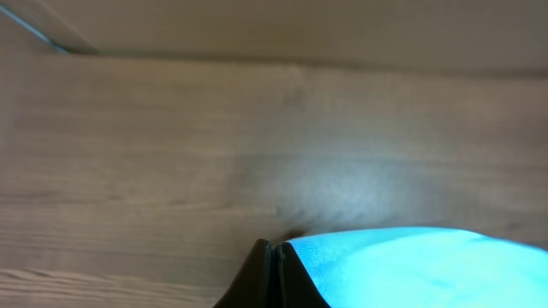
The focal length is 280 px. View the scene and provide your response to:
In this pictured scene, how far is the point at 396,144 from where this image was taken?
46.2 centimetres

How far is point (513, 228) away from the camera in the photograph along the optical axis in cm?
42.4

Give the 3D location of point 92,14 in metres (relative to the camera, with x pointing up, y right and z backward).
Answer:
(0.211, -0.273, -0.411)

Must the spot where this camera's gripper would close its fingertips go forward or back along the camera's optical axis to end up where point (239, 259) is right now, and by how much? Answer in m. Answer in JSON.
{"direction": "forward", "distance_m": 0.329}

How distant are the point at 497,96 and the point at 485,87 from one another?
25 millimetres

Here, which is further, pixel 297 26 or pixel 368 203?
pixel 368 203

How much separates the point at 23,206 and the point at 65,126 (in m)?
0.147

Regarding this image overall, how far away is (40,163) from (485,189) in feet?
2.421

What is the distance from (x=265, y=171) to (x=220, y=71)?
0.203m

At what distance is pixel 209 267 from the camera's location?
0.422 metres

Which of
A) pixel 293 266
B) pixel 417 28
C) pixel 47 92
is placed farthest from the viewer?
pixel 47 92

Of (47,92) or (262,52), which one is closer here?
(262,52)

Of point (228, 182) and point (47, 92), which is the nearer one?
point (228, 182)

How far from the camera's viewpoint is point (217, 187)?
45.2cm

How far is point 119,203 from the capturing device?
450mm

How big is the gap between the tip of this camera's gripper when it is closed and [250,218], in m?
0.352

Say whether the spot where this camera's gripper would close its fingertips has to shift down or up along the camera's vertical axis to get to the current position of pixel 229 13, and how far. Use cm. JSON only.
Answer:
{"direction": "up", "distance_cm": 22.8}

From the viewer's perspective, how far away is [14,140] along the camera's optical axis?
482mm

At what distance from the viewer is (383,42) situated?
41.6cm

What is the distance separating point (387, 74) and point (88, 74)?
1.794 ft

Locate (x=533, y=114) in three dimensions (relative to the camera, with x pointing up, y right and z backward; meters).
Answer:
(0.069, 0.438, -0.468)

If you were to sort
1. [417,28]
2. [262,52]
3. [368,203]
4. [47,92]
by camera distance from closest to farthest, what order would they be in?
[417,28]
[368,203]
[262,52]
[47,92]

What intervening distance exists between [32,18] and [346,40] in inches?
20.17

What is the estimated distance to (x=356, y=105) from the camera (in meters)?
0.481

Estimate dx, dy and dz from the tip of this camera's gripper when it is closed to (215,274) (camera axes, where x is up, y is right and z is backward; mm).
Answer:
(-147, -90, -325)

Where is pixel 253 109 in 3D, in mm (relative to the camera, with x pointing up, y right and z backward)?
(79, -39, -484)

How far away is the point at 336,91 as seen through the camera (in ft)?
1.601
